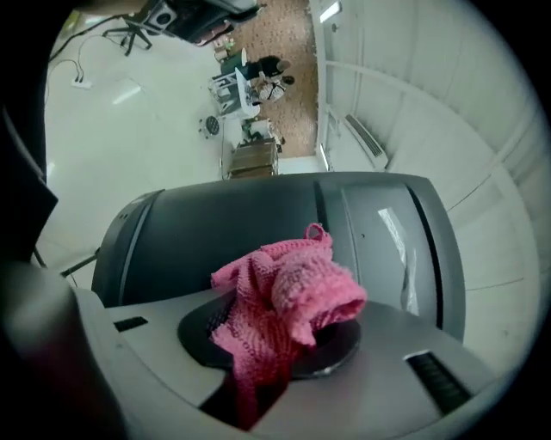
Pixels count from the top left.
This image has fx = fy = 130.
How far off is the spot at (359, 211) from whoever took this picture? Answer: 0.4 ft
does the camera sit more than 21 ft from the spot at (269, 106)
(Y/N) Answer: N
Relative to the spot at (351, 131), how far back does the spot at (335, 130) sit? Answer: 2.7 ft
